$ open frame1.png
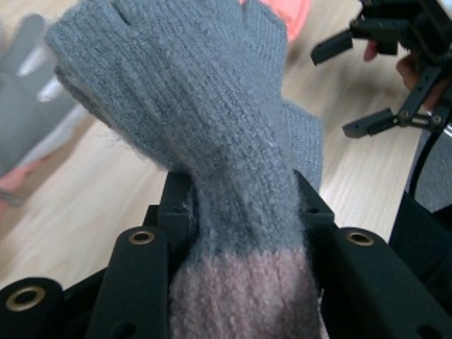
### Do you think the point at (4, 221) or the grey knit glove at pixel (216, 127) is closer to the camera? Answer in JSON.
{"value": "grey knit glove at pixel (216, 127)"}

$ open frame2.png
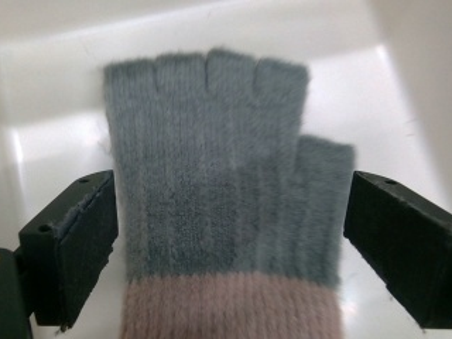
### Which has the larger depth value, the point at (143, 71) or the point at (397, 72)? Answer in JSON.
{"value": "point at (397, 72)"}

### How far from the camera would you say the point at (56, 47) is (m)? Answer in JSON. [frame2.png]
{"value_m": 0.155}

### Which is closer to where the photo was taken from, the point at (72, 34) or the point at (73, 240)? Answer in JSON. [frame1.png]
{"value": "point at (72, 34)"}

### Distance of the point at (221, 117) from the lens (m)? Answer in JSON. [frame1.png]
{"value_m": 0.082}

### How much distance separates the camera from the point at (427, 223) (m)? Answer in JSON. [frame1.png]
{"value_m": 0.419}

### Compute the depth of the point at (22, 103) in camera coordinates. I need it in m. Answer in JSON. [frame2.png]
{"value_m": 0.148}

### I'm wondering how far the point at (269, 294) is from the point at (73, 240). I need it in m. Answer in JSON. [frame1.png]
{"value_m": 0.203}

